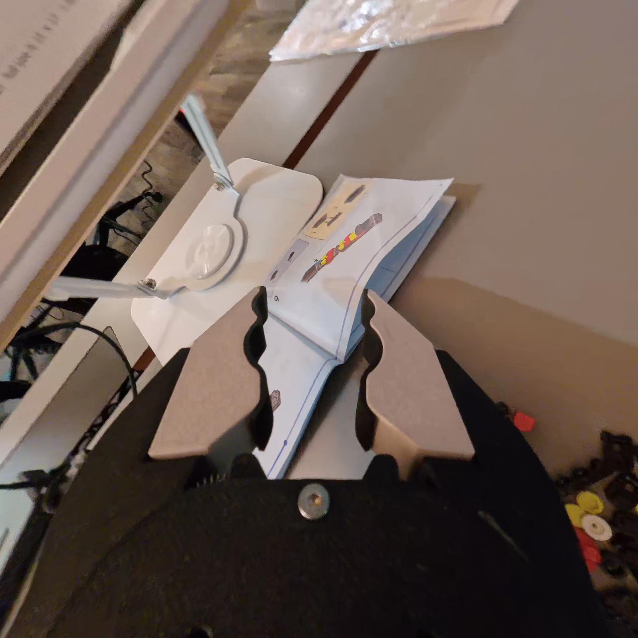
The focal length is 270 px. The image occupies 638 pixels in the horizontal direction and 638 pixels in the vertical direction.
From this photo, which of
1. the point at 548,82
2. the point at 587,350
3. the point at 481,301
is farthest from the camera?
the point at 548,82

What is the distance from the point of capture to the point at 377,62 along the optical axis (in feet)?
0.871

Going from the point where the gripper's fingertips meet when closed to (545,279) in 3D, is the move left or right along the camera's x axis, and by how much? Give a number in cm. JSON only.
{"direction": "right", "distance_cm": 12.1}

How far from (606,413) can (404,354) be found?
0.342 ft

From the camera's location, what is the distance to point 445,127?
20.4 centimetres

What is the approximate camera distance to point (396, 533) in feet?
0.152

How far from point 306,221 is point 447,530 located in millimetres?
226

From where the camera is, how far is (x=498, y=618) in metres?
0.038

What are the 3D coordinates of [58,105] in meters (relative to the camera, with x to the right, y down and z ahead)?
(-0.109, -0.089, 0.112)

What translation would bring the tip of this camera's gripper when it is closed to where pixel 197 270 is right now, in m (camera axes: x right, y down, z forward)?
(-0.121, -0.034, 0.113)

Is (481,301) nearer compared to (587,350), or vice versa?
(587,350)

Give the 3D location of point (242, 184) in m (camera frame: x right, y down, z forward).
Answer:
(-0.085, -0.148, 0.295)

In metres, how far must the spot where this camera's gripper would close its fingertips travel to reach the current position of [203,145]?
0.178

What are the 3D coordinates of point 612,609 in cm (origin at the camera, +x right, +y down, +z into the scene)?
(10.6, 10.5, 9.7)

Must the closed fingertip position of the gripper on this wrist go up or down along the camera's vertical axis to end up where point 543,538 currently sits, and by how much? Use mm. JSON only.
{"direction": "down", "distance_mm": 54}

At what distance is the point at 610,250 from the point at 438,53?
0.736 feet

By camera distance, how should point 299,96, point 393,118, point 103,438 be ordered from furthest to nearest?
point 299,96
point 393,118
point 103,438

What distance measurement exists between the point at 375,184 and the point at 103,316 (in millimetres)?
364

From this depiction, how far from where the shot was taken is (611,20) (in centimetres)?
17.2

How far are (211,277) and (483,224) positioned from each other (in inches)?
8.92

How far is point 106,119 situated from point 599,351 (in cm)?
23.7

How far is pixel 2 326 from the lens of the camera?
126 mm

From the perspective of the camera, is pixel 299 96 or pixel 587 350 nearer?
pixel 587 350

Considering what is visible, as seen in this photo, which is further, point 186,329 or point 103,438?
point 186,329

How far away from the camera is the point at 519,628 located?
37 mm

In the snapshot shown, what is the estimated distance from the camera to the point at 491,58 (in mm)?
205

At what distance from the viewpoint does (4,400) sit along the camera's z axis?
5.229 ft
